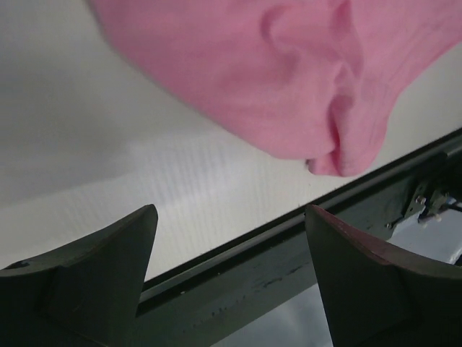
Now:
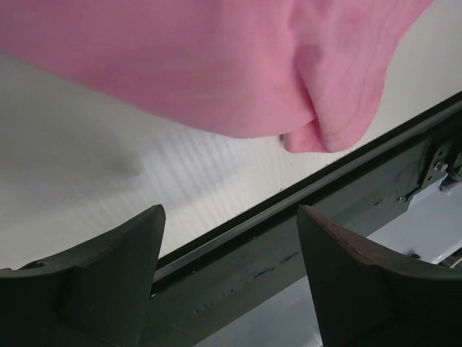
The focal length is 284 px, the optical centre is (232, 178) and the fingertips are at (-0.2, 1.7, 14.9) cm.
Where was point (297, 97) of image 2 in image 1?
[327, 131]
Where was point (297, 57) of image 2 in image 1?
[333, 104]
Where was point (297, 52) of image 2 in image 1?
[334, 100]
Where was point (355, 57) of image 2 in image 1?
[370, 107]
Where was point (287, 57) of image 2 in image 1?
[327, 102]
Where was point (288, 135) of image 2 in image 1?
[314, 160]
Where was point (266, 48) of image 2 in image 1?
[316, 96]
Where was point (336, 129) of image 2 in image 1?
[352, 158]
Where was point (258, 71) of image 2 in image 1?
[307, 110]
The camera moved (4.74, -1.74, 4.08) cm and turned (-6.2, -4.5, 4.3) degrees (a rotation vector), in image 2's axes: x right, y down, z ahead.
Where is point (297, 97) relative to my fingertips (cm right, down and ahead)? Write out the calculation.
Match in image 1: (327, 131)
Lens distortion: small
Without the rotation = (327, 131) rotated by (6.2, 4.5, -4.3) degrees = (350, 88)
Parallax in x = 350 - 297 = 53 px
Pixels from centre = 350 - 232 = 118 px
Depth = (focal length × move right - pixels from centre × move ahead) / parallax = (284 × 4.74 - 118 × 4.08) / 53 = (1346.16 - 481.44) / 53 = 864.72 / 53 = 16.3 cm
Right of the camera = (x - centre x) × depth / focal length = (297 - 232) × 16.3 / 284 = 3.7 cm
Down from the camera = (y - centre y) × depth / focal length = (97 - 178) × 16.3 / 284 = -4.6 cm
From the fingertips = (right, down, depth) - fingertips = (3.7, -4.6, 16.3) - (-0.2, 1.7, 14.9) = (3.9, -6.3, 1.4) cm
Between the fingers? no
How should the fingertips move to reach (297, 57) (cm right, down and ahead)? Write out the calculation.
Match in image 1: (333, 104)
Lens distortion: small
Without the rotation = (333, 104) rotated by (6.2, 4.5, -4.3) degrees = (356, 58)
Parallax in x = 356 - 297 = 59 px
Pixels from centre = 356 - 232 = 124 px
Depth = (focal length × move right - pixels from centre × move ahead) / parallax = (284 × 4.74 - 124 × 4.08) / 59 = (1346.16 - 505.92) / 59 = 840.24 / 59 = 14.2 cm
Right of the camera = (x - centre x) × depth / focal length = (297 - 232) × 14.2 / 284 = 3.2 cm
Down from the camera = (y - centre y) × depth / focal length = (57 - 178) × 14.2 / 284 = -6.0 cm
From the fingertips = (right, down, depth) - fingertips = (3.2, -6.0, 14.2) - (-0.2, 1.7, 14.9) = (3.4, -7.7, -0.7) cm
Between the fingers? no
